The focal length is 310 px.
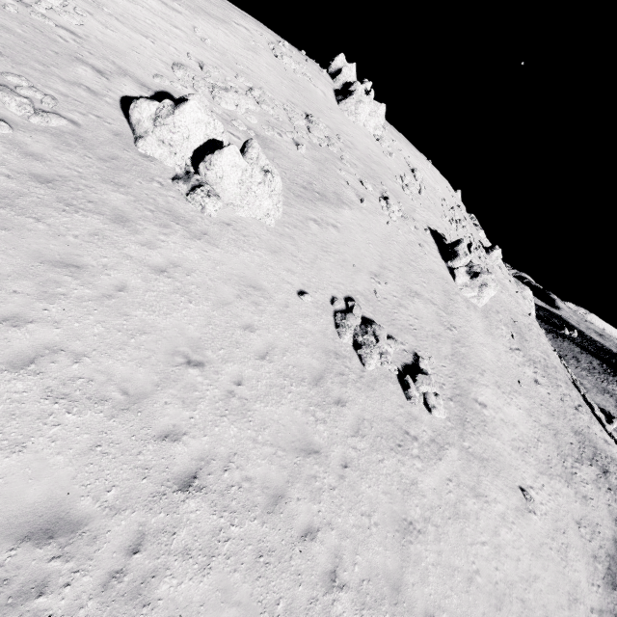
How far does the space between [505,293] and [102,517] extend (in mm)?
50423

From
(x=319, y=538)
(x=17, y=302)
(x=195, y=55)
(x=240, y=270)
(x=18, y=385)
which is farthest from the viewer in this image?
(x=195, y=55)

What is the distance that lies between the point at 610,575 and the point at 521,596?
8.55m

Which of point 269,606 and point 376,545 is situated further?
point 376,545

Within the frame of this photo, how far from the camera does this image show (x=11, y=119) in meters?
9.70

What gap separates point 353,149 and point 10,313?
1143 inches

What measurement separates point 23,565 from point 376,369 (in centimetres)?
1150

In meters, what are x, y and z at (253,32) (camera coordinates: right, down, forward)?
(-5.28, -26.30, 29.38)

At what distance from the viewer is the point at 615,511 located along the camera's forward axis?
62.2 feet

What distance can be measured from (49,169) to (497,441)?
22566 millimetres

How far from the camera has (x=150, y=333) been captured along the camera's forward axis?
8.26 meters

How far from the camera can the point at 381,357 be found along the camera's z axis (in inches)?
541

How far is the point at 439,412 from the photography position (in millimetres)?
14195

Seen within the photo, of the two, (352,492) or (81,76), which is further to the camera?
(81,76)

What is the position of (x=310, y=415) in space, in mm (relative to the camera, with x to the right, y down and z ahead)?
(77, 3444, 9883)

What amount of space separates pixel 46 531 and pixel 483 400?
19.9 metres

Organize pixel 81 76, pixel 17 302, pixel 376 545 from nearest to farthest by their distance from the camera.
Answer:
pixel 17 302
pixel 376 545
pixel 81 76

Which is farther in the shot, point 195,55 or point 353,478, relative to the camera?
point 195,55

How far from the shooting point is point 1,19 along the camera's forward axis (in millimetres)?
12188

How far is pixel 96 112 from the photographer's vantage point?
12.3 meters

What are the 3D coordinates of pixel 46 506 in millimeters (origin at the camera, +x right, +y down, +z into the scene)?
(-4487, 3397, 5289)

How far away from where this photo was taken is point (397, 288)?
64.6 ft

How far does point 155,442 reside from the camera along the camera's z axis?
685cm
